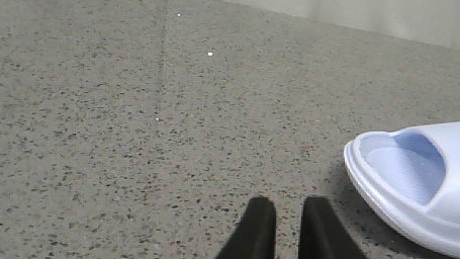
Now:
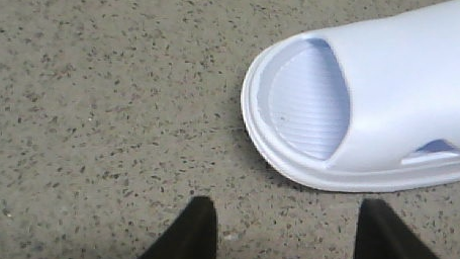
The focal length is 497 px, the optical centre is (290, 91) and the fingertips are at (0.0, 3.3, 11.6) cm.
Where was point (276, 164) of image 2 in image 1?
[379, 202]
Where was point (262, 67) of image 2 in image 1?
[361, 137]
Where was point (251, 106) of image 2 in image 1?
[354, 155]
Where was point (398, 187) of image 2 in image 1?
out of view
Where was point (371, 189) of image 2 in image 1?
out of view
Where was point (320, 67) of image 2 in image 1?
[409, 156]
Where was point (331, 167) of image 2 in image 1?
[431, 211]
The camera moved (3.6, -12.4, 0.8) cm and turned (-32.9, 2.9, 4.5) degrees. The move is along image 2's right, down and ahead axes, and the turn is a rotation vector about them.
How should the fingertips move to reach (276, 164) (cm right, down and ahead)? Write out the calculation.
Same point in image 1: (379, 202)
Lens distortion: small
Corrected for the turn = (379, 202) rotated by (32.9, -2.9, -4.5) degrees = (353, -99)
Disparity in y = -99 - 164 = -263 px
Pixels from centre = -99 - 91 = -190 px
Depth = (focal length * move down - pixels from centre * move ahead) / disparity = (497 * (-12.4) - (-190) * 0.8) / (-263) = (-6162.8 - (-152)) / (-263) = -6010.8 / (-263) = 22.9 cm
Right of the camera = (x - centre x) * depth / focal length = (276 - 290) * 22.9 / 497 = -0.6 cm
Down from the camera = (y - centre y) * depth / focal length = (164 - 91) * 22.9 / 497 = 3.4 cm
From the fingertips = (right, down, depth) - fingertips = (-0.6, 3.4, 22.9) - (0.0, 3.3, 11.6) = (-0.6, 0.1, 11.3) cm
Would the fingertips close on that exact spot? no
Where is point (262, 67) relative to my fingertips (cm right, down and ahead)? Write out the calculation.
Same point in image 1: (361, 137)
Lens distortion: small
Corrected for the turn = (361, 137) rotated by (32.9, -2.9, -4.5) degrees = (333, -174)
Disparity in y = -174 - 67 = -241 px
Pixels from centre = -174 - 91 = -265 px
Depth = (focal length * move down - pixels from centre * move ahead) / disparity = (497 * (-12.4) - (-265) * 0.8) / (-241) = (-6162.8 - (-212)) / (-241) = -5950.8 / (-241) = 24.7 cm
Right of the camera = (x - centre x) * depth / focal length = (262 - 290) * 24.7 / 497 = -1.4 cm
Down from the camera = (y - centre y) * depth / focal length = (67 - 91) * 24.7 / 497 = -1.2 cm
From the fingertips = (right, down, depth) - fingertips = (-1.4, -1.2, 24.7) - (0.0, 3.3, 11.6) = (-1.4, -4.5, 13.1) cm
Would the fingertips close on that exact spot? no
